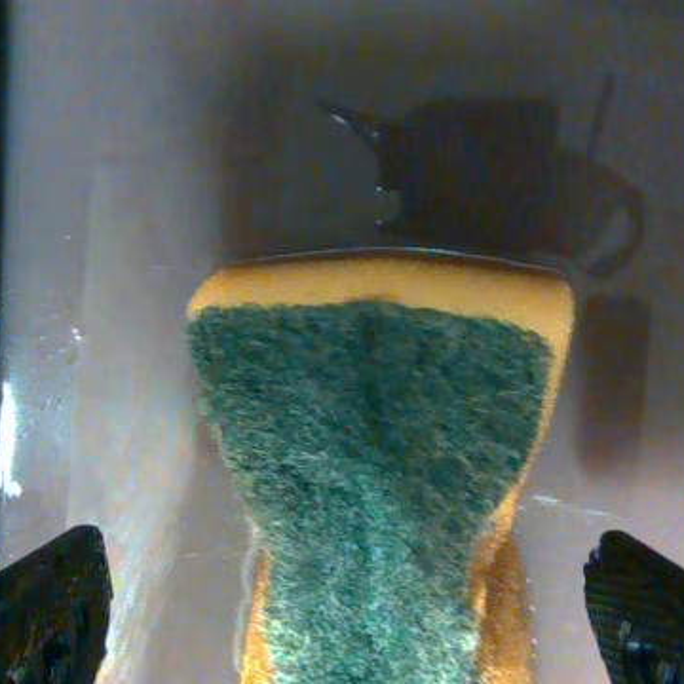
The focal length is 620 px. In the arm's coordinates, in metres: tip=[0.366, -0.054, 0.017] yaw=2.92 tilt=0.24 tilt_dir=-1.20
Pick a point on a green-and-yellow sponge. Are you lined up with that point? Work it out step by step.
Green-and-yellow sponge: at (373, 447)
Where the gripper would land: (342, 561)
Offset right in the image ≈ 0.004 m
Offset up in the image ≈ 0.021 m
Image right, in the arm's axes = (cos(yaw), sin(yaw)) = (cos(2.92), sin(2.92)) = (-0.976, 0.220)
Image up, in the arm's axes = (-sin(yaw), cos(yaw)) = (-0.220, -0.976)
Move = offset right × image right + offset up × image up = 0.004 × (-0.976, 0.220) + 0.021 × (-0.220, -0.976) = (-0.009, -0.020) m
New position = tip + move = (0.366, -0.054) + (-0.009, -0.020) = (0.357, -0.074) m
Length of the move = √((-0.009)² + (-0.020)²) = 0.022 m
Lined up (within 0.02 m)? 0.022 ≥ 0.02, so no
